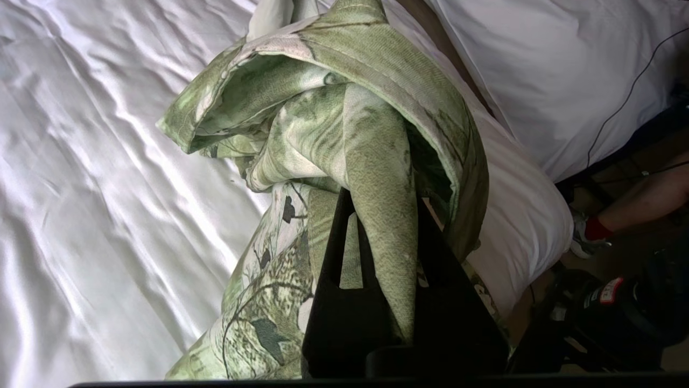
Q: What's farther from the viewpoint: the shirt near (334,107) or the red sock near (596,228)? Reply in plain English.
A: That would be the red sock.
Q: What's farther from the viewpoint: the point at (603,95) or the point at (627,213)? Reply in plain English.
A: That would be the point at (627,213).
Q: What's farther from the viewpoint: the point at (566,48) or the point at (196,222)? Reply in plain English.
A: That would be the point at (566,48).
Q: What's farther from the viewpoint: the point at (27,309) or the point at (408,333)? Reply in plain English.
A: That would be the point at (27,309).
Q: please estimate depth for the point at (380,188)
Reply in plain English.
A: Its depth is about 3 in.
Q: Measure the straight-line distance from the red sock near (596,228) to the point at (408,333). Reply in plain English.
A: Best guess: 60 in.
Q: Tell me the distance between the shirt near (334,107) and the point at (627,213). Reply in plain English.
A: ~57 in
